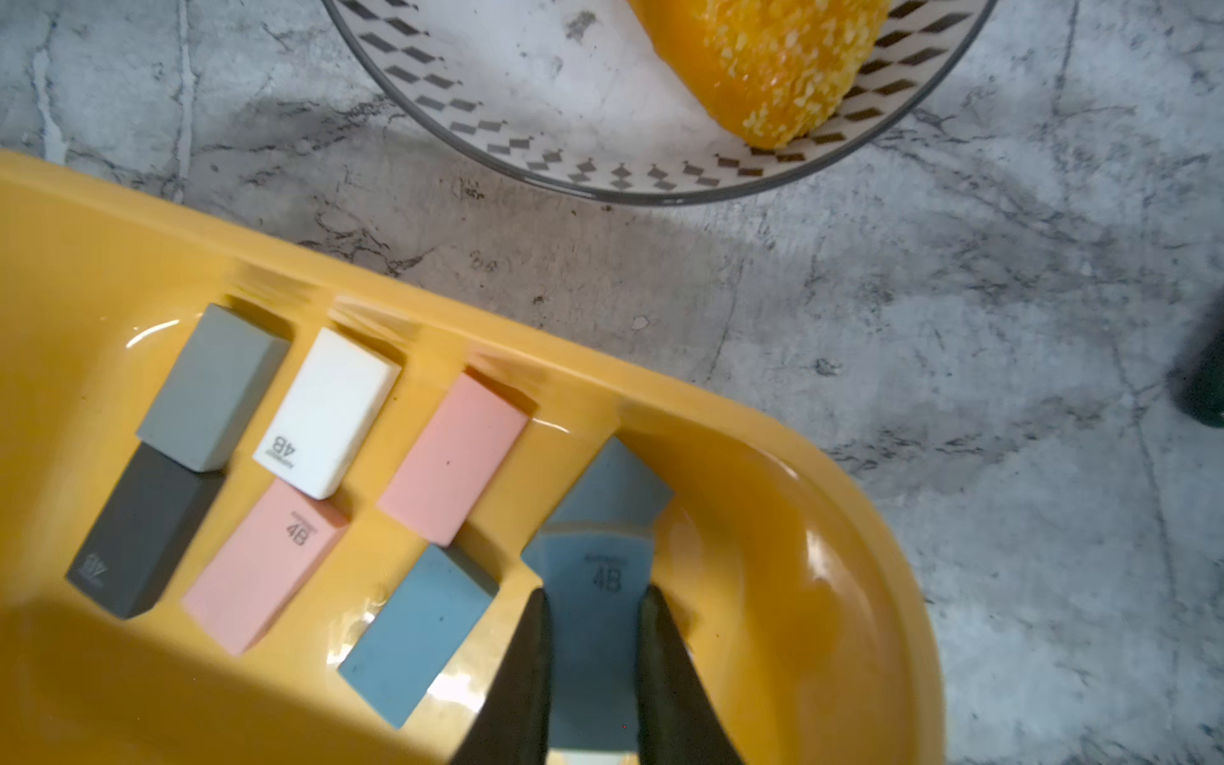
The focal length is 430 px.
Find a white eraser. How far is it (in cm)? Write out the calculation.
Pixel: (342, 384)
Edge pixels: (286, 394), (365, 436)
Span in the image = √((365 − 286)² + (436 − 394)²) = 89 px
Physical span ≈ 2.7 cm
Distance from the camera = focal length × physical span ÷ span in the image = 430 × 2.7 ÷ 89 = 13.0 cm
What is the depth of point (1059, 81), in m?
0.16
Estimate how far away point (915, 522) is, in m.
0.14
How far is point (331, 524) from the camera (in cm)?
13.1
